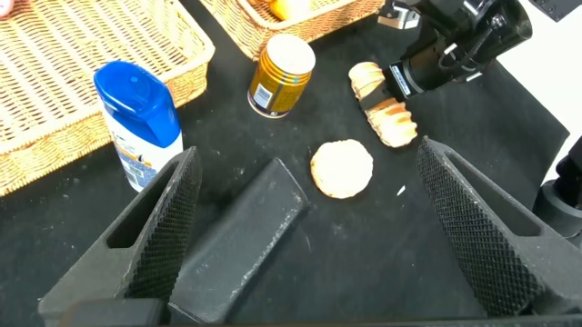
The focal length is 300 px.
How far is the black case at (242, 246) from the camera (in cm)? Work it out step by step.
Real span ≈ 6.0 cm
Edges: (215, 227), (263, 262)
Apparent span = √((263 − 215)² + (262 − 227)²) = 59 px
Distance from the camera = focal length × real span / apparent span = 300 × 6.0 / 59 = 30.5 cm
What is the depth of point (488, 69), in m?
0.640
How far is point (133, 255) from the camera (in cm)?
7.1
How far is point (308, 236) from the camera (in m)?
0.350
